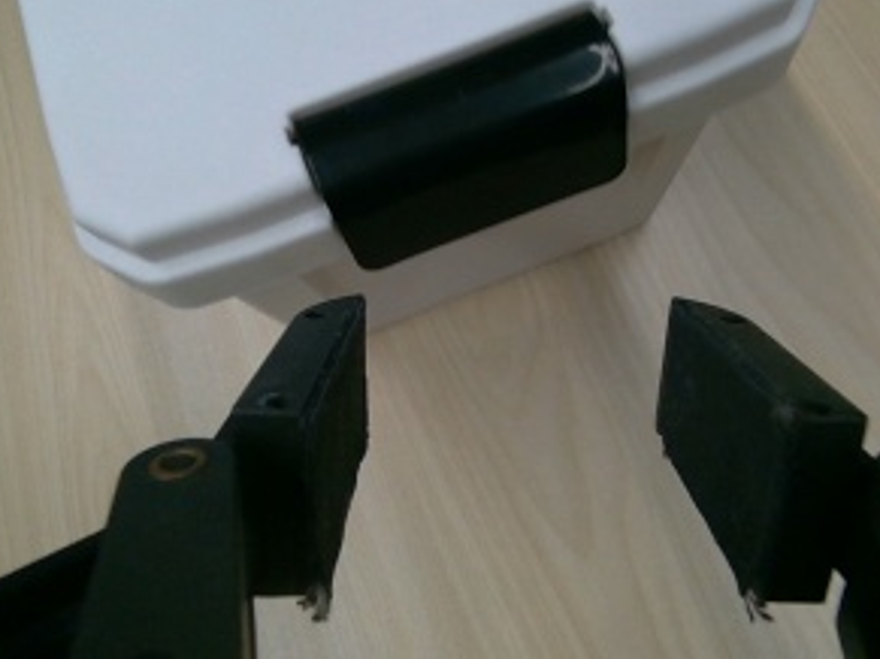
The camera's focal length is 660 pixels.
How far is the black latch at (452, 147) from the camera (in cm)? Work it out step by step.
True span ~ 6.7 cm
Edge pixels: (321, 197), (625, 84)
Span in the image = sqrt((625 - 321)**2 + (197 - 84)**2) = 324 px
Depth = focal length * true span / span in the image = 660 * 6.7 / 324 = 13.6 cm
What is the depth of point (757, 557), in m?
0.075
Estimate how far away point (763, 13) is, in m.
0.138
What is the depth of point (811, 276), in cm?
26.6
